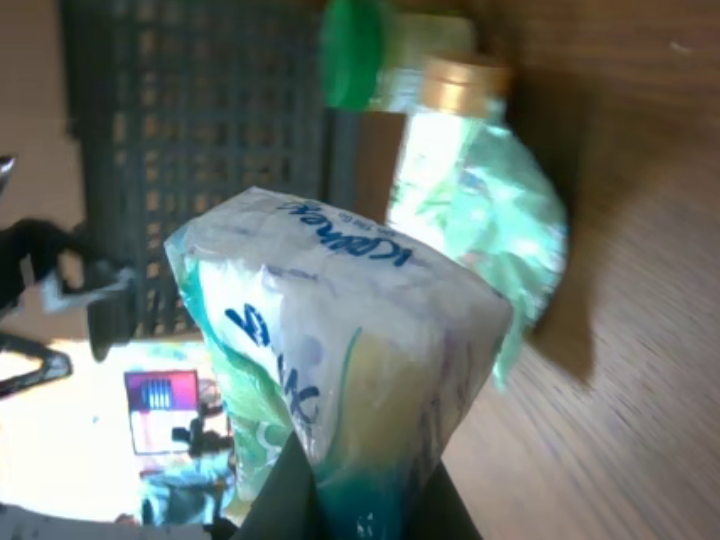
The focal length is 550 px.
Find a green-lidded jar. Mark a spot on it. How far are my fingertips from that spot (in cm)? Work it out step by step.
Where the fingertips would meet: at (356, 459), depth ≈ 9.5 cm
Green-lidded jar: at (383, 37), depth ≈ 31.1 cm
Forward = object depth − fingertip depth = 31.1 − 9.5 = 21.6 cm
Right of the fingertips ≈ 1.5 cm
Down from the fingertips ≈ -16.0 cm
Distance = √(forward² + right² + down²) = √(21.6² + 1.5² + (-16.0)²) = 26.9 cm
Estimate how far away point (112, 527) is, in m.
0.50
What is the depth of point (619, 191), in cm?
22.1
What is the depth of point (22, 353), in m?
0.28
